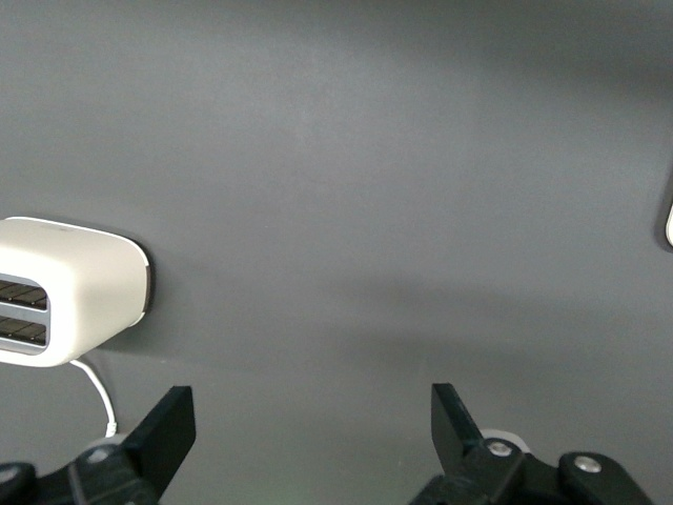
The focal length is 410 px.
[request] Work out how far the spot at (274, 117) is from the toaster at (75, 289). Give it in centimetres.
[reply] The distance from the spot at (274, 117) to the toaster at (75, 289) is 31.0 cm.
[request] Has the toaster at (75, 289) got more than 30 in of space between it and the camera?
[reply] Nope
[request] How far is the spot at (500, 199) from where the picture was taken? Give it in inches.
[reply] Looking through the camera, the spot at (500, 199) is about 20.9 in away.
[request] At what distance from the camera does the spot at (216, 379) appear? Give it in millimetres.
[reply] Along the camera's viewing axis, the spot at (216, 379) is 612 mm out.
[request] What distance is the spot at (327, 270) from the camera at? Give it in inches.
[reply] The range from the camera to the spot at (327, 270) is 22.3 in.
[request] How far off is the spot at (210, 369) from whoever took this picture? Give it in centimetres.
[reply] In camera coordinates, the spot at (210, 369) has a depth of 61.0 cm.
